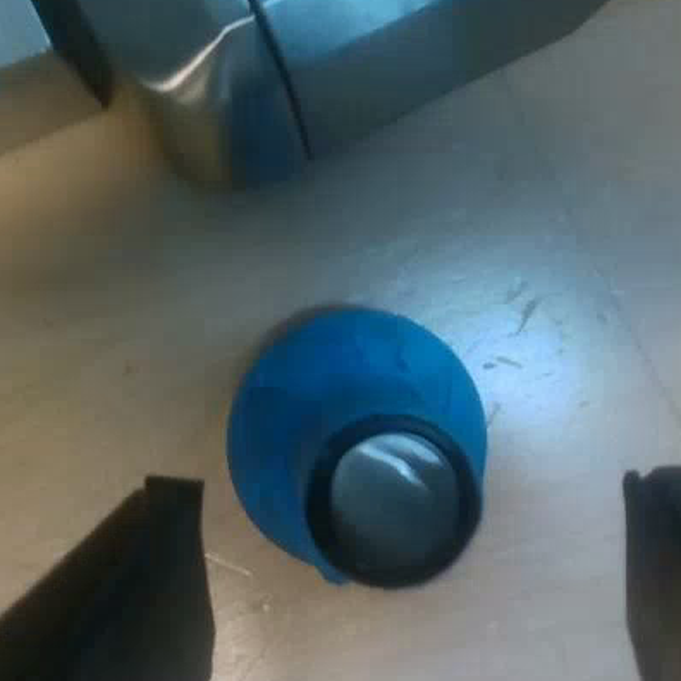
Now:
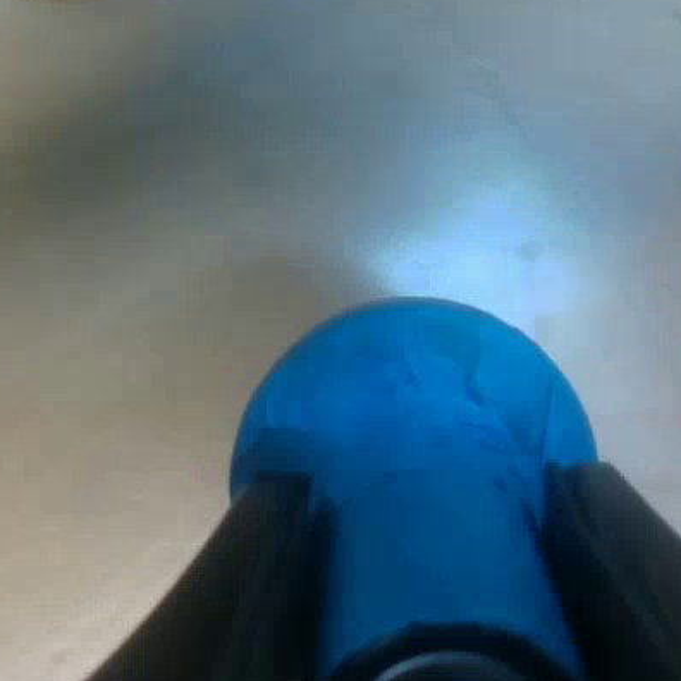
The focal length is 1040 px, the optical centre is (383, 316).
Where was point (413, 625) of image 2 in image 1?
moved
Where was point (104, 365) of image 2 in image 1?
hidden
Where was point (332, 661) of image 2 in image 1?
on the gripper
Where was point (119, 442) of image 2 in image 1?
hidden
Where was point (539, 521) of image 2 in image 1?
on the gripper
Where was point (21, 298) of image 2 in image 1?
[112, 475]
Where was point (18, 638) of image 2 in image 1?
out of view
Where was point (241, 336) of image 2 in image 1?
hidden
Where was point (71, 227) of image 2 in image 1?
[173, 408]
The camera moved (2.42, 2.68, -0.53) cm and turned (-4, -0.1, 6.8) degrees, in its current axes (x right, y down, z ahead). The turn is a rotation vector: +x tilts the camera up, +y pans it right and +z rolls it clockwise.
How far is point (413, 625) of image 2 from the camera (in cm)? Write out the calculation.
In image 1: it moved, so can't triangulate
Depth by eye ≈ 8.7 cm
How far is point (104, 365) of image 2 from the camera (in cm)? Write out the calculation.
In image 1: hidden, so can't triangulate
Depth by eye ≈ 21.8 cm
